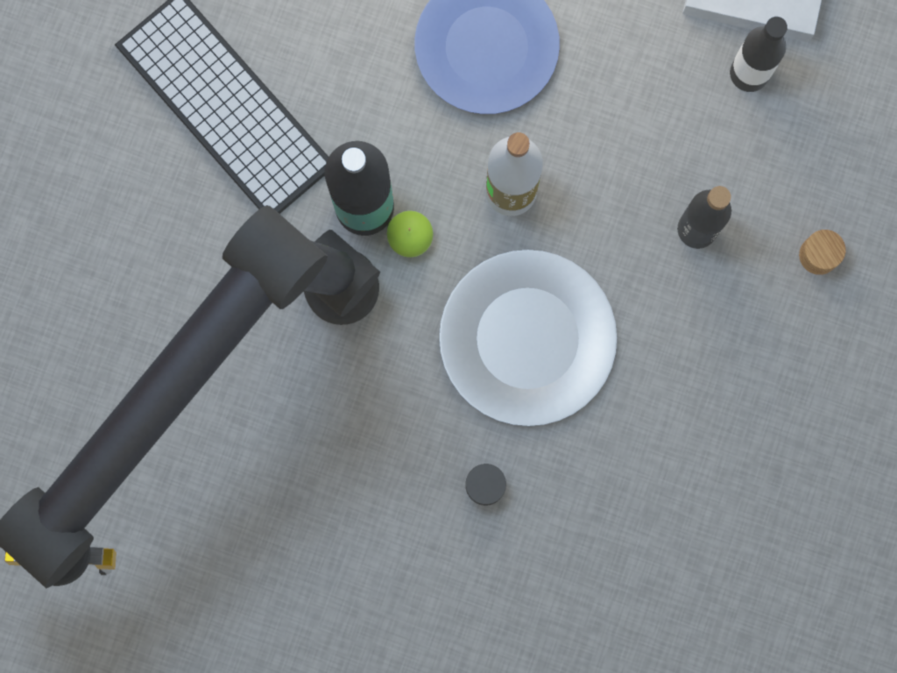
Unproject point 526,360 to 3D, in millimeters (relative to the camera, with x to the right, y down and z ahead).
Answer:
(115, 35, 2697)

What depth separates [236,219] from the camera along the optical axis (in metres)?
2.730

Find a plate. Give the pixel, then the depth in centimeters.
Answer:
(487, 52), 275.9 centimeters

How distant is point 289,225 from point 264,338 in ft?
1.921

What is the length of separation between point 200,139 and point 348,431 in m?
0.487

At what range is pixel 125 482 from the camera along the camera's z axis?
267.9 cm

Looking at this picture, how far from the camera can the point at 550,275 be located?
8.882 feet

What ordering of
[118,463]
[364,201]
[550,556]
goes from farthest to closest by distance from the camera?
[550,556] → [364,201] → [118,463]

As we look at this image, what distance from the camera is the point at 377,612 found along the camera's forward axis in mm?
2654

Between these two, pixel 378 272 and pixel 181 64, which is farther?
pixel 181 64

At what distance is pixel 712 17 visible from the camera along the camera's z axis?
275.5cm

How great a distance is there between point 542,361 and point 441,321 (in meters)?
0.159

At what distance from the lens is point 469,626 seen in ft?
8.696

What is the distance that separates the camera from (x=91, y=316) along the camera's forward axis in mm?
2711

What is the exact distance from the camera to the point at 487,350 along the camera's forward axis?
269.9 centimetres

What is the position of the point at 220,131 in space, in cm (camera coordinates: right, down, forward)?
(-33.9, -30.5, 273.0)

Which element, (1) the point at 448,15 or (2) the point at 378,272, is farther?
(1) the point at 448,15

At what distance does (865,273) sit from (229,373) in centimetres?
95.0
